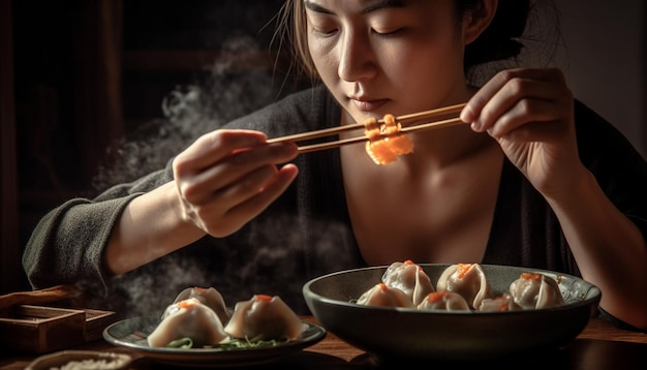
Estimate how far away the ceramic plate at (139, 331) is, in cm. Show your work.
Edges: (103, 333), (323, 338)
Physical size ≈ 17.1 cm
Size in the image = √((323 − 103)² + (338 − 333)²) = 220 px
Focal length ≈ 1350 px
Depth = focal length × physical size / size in the image = 1350 × 17.1 / 220 = 104.9 cm
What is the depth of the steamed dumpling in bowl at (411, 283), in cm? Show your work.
Edges: (389, 265), (428, 294)
Physical size ≈ 4.2 cm
Size in the image = √((428 − 389)² + (294 − 265)²) = 49 px
Depth = focal length × physical size / size in the image = 1350 × 4.2 / 49 = 115.7 cm
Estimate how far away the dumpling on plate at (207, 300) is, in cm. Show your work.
Edges: (177, 295), (229, 318)
Physical size ≈ 4.9 cm
Size in the image = √((229 − 177)² + (318 − 295)²) = 57 px
Depth = focal length × physical size / size in the image = 1350 × 4.9 / 57 = 116.1 cm
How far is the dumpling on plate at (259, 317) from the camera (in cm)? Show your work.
Edges: (225, 326), (302, 329)
Physical size ≈ 6.3 cm
Size in the image = √((302 − 225)² + (329 − 326)²) = 77 px
Depth = focal length × physical size / size in the image = 1350 × 6.3 / 77 = 110.5 cm
